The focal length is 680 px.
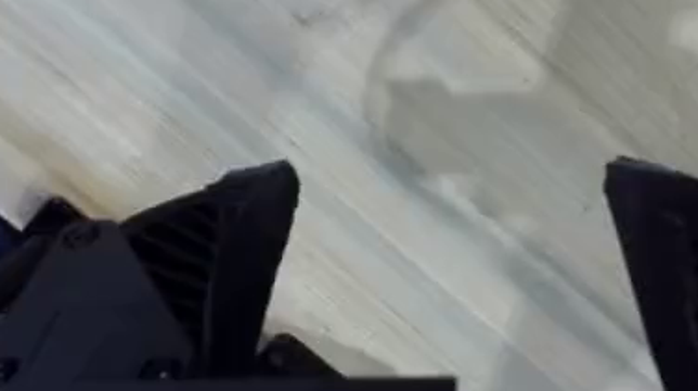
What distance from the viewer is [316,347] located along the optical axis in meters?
0.47

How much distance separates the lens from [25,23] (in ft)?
1.42

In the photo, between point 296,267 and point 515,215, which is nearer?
point 515,215

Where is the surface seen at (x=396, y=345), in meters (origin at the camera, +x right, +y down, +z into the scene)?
(0.032, 0.099, 0.460)

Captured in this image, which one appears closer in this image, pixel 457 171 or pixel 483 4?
pixel 483 4

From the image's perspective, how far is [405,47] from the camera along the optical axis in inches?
15.22

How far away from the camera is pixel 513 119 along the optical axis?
0.39 m

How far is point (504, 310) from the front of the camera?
0.43m

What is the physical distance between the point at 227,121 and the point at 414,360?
0.20 m

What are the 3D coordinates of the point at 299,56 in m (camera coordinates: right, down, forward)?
(-0.029, -0.082, 0.403)

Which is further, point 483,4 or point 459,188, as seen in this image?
point 459,188

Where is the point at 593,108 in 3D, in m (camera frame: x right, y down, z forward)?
(0.140, -0.050, 0.374)

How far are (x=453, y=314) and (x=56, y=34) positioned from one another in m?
0.30

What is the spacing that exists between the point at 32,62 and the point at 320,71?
180 mm

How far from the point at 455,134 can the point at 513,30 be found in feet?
0.23

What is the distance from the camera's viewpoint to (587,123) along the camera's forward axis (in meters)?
0.38

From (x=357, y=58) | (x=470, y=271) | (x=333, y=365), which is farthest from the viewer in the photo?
(x=333, y=365)

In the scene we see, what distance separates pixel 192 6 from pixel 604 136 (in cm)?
25.3

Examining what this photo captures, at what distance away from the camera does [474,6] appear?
369 millimetres

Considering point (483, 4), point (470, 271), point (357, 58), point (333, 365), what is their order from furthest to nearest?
point (333, 365), point (470, 271), point (357, 58), point (483, 4)

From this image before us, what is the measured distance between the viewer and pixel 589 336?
1.400 feet

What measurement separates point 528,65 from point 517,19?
2.7 cm

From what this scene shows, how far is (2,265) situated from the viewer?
0.42 meters
